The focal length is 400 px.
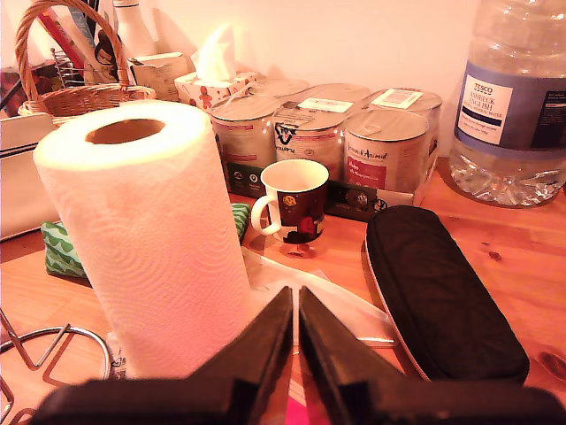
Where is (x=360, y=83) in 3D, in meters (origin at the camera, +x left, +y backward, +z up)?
(-0.118, -0.664, 0.217)

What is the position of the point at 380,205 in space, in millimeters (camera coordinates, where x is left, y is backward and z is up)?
(-117, -512, 11)

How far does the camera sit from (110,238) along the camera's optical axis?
0.791ft

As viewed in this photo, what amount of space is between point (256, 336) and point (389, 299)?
0.294 metres

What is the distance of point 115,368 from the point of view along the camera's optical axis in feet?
1.188

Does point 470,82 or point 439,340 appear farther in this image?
point 470,82

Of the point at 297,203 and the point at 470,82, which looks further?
the point at 470,82

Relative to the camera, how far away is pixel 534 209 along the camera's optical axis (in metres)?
0.546

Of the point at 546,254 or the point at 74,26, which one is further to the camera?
the point at 74,26

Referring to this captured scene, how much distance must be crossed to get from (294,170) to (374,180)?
0.103 meters

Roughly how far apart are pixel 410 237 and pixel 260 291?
170 mm

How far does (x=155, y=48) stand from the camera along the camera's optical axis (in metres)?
0.788

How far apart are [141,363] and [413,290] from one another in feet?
0.773

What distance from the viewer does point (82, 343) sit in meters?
0.389

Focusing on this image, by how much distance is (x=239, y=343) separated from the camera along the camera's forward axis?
92mm

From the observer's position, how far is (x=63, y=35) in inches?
29.05

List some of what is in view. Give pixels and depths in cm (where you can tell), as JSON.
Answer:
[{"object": "roll", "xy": [151, 240], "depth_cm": 24.6}, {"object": "mug", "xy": [292, 199], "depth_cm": 46.1}, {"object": "basket", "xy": [72, 88]}]

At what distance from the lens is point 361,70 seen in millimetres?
654
